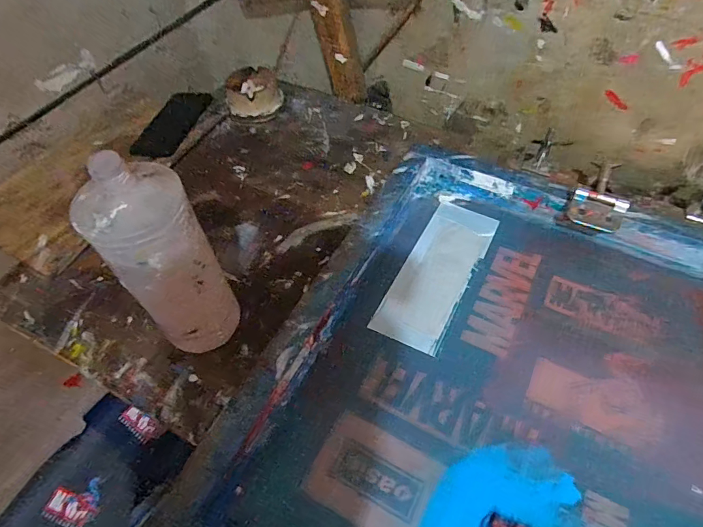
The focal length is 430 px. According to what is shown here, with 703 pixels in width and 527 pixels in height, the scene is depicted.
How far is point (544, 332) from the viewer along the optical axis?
0.47 m

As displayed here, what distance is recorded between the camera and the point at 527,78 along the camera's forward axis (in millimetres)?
612

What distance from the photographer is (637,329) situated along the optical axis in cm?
47.4

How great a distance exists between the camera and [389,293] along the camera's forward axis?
0.50 m

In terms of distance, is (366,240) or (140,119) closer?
(366,240)

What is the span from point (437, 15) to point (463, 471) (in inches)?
23.08

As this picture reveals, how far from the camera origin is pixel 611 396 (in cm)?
42.7

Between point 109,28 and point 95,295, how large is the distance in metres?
0.56

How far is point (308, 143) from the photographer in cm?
67.9

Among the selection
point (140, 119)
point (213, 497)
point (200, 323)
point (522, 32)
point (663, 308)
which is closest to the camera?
point (213, 497)

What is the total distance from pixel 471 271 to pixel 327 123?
1.174 ft

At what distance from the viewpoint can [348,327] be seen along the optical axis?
18.23 inches

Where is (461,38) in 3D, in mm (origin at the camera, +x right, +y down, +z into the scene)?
(159, -325, 619)

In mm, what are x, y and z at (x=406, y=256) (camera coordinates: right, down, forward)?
(68, -9, 534)

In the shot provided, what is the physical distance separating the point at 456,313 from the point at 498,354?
2.47 inches

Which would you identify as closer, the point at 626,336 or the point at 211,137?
the point at 626,336

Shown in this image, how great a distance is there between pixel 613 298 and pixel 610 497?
8.76 inches

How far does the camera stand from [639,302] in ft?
1.63

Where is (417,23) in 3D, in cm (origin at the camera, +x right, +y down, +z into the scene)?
(9.8, -35.6, 63.5)

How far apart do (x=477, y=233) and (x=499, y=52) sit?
26.9 centimetres

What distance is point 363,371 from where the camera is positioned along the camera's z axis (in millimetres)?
441

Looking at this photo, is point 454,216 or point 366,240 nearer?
point 366,240

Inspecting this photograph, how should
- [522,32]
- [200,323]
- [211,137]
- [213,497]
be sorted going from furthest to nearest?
[211,137], [522,32], [200,323], [213,497]
